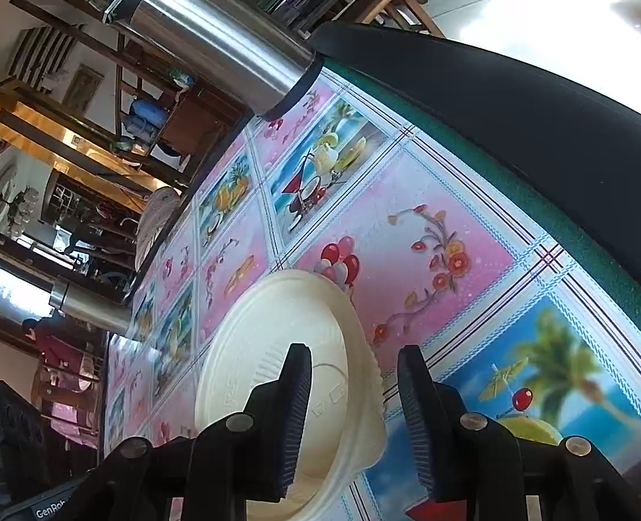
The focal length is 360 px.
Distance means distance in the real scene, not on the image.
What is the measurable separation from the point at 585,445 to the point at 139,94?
143.27 inches

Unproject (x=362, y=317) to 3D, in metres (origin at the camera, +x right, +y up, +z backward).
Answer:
(0.024, -0.033, -0.207)

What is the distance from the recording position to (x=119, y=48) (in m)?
2.470

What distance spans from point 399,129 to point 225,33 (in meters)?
0.278

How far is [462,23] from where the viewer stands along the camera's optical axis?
4.806 ft

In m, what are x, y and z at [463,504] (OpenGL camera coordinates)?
(0.058, -0.104, -0.117)

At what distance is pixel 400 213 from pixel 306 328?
0.298 feet

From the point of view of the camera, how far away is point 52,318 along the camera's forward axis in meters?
2.607

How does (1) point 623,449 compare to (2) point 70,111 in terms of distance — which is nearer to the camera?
(1) point 623,449

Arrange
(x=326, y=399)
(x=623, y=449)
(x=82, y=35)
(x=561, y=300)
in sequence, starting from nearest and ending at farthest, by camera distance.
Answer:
(x=623, y=449)
(x=561, y=300)
(x=326, y=399)
(x=82, y=35)

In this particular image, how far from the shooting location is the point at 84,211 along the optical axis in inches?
210.12

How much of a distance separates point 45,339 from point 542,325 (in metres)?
3.393

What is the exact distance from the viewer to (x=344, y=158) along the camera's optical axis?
29.4cm

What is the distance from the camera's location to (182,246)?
0.544m

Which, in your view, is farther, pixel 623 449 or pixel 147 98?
pixel 147 98

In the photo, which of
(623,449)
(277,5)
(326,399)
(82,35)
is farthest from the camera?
(82,35)

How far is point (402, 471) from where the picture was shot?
0.147 metres

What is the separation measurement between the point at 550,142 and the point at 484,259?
0.074 meters

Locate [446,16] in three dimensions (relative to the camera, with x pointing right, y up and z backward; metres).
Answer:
(0.683, 1.388, -1.598)

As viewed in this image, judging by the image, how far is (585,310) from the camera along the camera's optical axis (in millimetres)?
115

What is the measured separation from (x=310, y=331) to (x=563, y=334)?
14.0 cm

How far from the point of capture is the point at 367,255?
0.226 metres

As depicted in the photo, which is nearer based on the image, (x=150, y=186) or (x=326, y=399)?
(x=326, y=399)
